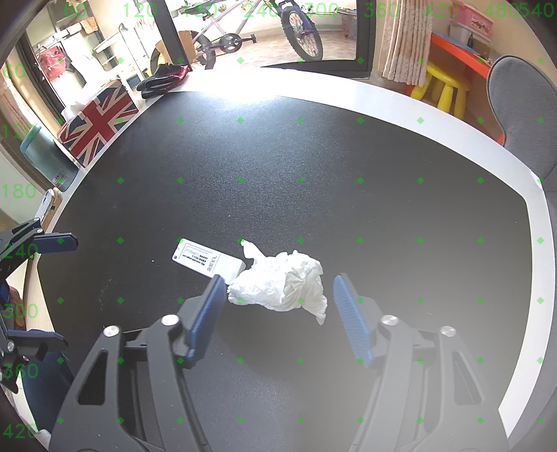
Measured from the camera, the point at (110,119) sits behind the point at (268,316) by 0.152 m.
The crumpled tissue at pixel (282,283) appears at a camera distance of 0.109 m.
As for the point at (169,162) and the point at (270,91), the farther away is the point at (270,91).
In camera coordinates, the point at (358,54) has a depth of 0.909 m.
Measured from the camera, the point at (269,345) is 0.122 m away.
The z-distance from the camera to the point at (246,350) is 0.122 m.
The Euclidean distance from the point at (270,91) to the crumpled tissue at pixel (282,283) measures 0.269 m.
